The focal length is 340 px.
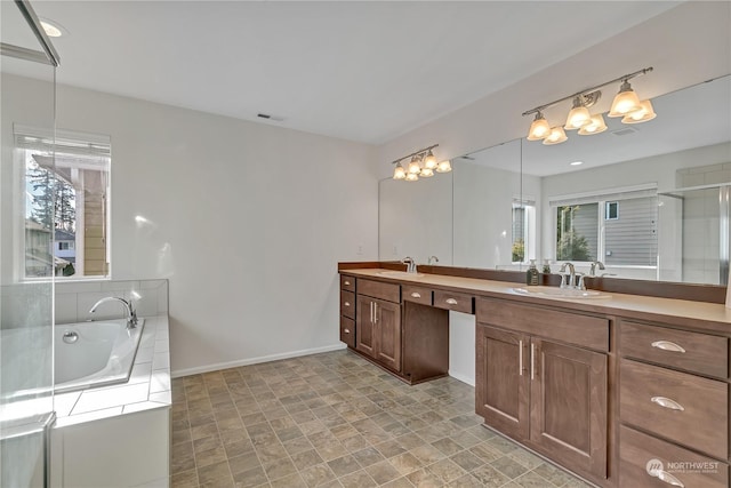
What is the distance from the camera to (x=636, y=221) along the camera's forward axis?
197 cm

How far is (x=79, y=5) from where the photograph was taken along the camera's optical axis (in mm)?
1774

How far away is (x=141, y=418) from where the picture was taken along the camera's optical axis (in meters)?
1.43

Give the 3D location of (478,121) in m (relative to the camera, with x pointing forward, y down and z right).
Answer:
(2.87, -1.04, 0.96)

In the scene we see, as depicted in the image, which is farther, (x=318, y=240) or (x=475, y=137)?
(x=318, y=240)

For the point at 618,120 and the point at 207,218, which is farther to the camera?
the point at 207,218

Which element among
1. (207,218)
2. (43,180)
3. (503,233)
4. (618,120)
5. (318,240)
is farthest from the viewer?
(318,240)

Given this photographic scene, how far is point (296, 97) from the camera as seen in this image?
2879mm

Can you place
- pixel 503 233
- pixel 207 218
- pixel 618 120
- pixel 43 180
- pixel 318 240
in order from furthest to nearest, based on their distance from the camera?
pixel 318 240
pixel 207 218
pixel 503 233
pixel 618 120
pixel 43 180

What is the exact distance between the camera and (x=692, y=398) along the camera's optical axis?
1.30 metres

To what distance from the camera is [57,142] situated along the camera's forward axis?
8.86ft

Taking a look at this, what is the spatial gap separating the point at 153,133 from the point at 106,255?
1129mm

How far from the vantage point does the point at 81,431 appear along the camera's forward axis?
53.1 inches

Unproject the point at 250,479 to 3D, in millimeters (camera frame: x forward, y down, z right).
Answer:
(1745, 1218, -594)

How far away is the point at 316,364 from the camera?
3.44 m

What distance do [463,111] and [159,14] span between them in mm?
2317

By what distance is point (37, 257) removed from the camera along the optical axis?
1576 millimetres

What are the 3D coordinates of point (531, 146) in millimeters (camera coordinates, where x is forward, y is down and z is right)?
(2469, -711, 1217)

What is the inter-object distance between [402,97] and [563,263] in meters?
1.82

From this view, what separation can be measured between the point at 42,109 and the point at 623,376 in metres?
3.04

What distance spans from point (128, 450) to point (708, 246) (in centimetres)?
288

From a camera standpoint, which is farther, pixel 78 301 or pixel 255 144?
pixel 255 144

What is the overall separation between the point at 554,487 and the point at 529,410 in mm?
352
